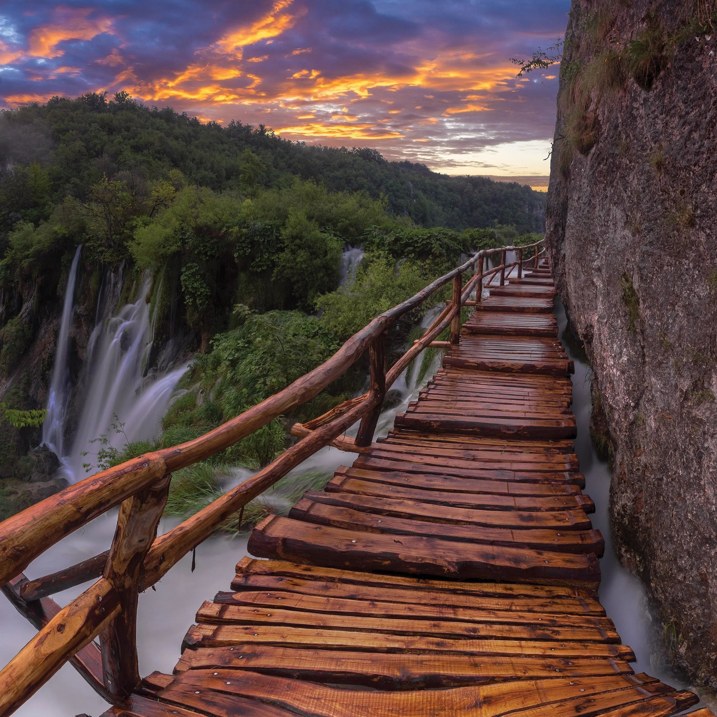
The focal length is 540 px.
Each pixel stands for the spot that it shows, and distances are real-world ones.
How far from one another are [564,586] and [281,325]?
34.0 ft

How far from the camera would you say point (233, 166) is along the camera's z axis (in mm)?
48219

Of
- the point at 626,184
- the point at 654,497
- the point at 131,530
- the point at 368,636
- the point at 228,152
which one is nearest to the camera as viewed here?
the point at 131,530

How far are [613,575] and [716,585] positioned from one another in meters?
1.21

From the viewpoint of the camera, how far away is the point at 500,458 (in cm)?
401

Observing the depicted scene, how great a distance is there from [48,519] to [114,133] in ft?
200

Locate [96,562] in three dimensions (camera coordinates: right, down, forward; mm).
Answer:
(-808, 630, 1660)

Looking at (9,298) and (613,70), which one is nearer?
(613,70)

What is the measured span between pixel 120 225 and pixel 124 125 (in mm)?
38950

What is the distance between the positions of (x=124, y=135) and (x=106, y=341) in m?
42.3

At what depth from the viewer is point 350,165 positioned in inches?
1828

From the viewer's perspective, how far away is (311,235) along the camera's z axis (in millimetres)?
16172

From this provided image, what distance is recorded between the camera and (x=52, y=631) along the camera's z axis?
1.38 metres

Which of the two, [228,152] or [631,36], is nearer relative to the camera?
[631,36]

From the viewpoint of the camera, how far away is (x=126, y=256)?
69.2 feet

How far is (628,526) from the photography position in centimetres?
298

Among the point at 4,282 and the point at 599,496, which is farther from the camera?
the point at 4,282

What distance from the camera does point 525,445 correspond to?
14.2ft

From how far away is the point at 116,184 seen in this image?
22438mm

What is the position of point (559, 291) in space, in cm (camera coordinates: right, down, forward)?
(412, -136, 1103)

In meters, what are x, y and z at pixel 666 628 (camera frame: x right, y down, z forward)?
(1.33, 1.16, 2.32)

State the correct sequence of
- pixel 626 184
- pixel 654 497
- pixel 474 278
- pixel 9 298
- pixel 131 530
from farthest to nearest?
pixel 9 298 → pixel 474 278 → pixel 626 184 → pixel 654 497 → pixel 131 530

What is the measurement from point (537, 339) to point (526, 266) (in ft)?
45.4
